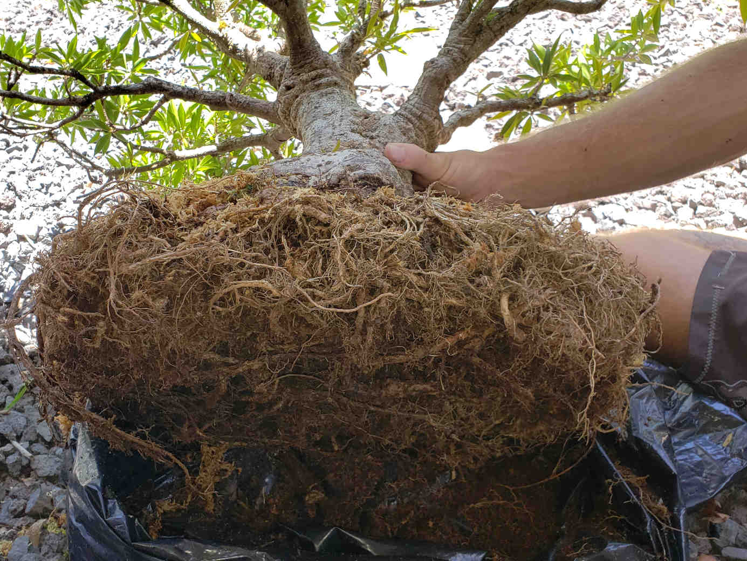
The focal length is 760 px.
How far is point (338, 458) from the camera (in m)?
0.570
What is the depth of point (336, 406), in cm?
51.3
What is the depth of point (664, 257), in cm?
70.1
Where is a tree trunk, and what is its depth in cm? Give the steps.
Location: (338, 134)
Edge pixels: (280, 86), (410, 192)
Size in pixels = sqrt((410 - 280)^2 + (192 - 86)^2) = 168 px
Real size ≈ 14.5 cm
Distance from the camera = focal length * real size / size in pixels = 760 * 14.5 / 168 = 65.6 cm
